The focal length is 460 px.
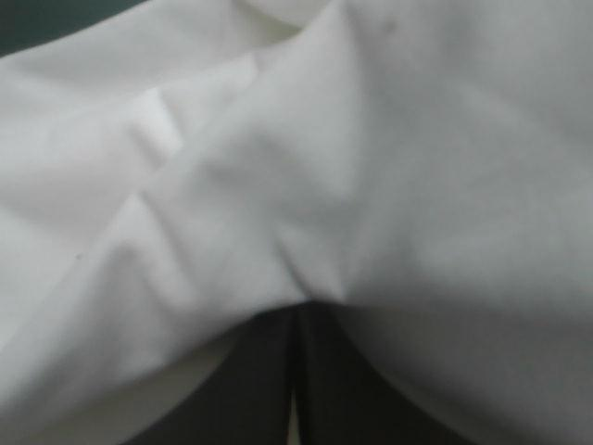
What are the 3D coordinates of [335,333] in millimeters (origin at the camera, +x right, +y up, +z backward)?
(9, -27, -91)

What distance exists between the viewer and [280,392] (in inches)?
2.90

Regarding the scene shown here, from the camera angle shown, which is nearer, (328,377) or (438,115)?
(328,377)

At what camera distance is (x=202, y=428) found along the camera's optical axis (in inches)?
2.41

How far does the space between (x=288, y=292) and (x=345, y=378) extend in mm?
34

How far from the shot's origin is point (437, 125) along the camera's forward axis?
0.369ft

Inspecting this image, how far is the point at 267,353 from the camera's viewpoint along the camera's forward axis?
84 millimetres

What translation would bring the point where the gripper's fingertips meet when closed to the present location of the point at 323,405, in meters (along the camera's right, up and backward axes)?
(0.003, 0.001, 0.052)

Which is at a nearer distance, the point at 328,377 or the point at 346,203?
the point at 328,377

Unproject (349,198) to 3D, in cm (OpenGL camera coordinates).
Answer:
(1.4, 0.0, -10.9)

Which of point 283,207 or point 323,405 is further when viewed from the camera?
point 283,207

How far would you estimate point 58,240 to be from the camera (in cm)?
12.0

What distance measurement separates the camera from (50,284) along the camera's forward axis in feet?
0.389

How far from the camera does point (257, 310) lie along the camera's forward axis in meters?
0.108

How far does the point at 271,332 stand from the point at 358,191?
3.9 cm

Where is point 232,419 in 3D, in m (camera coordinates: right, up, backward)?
(-0.008, -0.030, -0.064)

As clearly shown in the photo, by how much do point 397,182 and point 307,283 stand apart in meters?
0.032

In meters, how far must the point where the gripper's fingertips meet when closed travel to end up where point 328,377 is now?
0.044

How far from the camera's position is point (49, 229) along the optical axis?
0.120 metres

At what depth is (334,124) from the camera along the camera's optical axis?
0.362 feet

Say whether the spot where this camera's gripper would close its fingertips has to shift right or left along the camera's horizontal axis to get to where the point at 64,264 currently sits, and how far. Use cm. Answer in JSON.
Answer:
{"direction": "left", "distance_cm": 6.0}

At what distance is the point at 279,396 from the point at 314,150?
57mm
